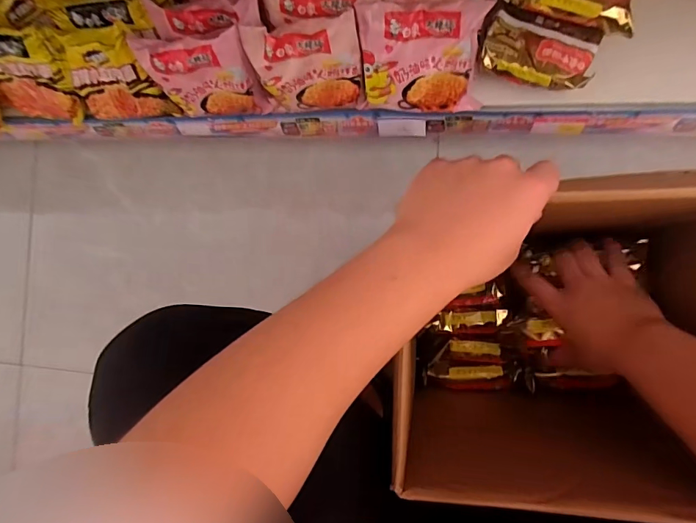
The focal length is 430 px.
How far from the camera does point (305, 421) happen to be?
0.241 metres

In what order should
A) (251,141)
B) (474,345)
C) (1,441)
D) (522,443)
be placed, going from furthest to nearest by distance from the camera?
(1,441) → (251,141) → (474,345) → (522,443)

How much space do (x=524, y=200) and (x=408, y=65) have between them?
1.090ft

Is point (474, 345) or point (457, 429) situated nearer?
point (457, 429)

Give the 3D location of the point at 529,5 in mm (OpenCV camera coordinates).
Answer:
(220, -309, 525)

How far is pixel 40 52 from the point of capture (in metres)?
0.601

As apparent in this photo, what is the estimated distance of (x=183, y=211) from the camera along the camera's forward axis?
821mm

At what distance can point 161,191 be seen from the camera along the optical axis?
2.735 feet

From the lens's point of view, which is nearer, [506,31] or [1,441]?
[506,31]

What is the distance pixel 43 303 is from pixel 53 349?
10.5 centimetres

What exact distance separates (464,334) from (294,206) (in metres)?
0.370

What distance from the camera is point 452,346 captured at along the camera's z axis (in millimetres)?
595

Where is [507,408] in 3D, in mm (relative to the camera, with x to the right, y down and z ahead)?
(210, 193, 571)

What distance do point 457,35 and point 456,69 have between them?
0.040 m

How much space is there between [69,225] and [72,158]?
0.131m

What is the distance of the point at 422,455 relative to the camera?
0.431 metres

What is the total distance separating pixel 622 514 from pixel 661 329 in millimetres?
155

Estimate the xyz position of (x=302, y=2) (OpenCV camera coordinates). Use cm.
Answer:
(-5.5, -31.2, 52.5)

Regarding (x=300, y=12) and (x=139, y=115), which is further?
(x=139, y=115)

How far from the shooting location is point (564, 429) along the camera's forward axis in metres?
0.512

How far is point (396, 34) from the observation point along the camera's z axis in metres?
0.526

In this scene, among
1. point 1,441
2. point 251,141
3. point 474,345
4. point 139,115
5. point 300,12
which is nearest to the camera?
point 300,12

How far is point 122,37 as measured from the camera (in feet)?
1.816
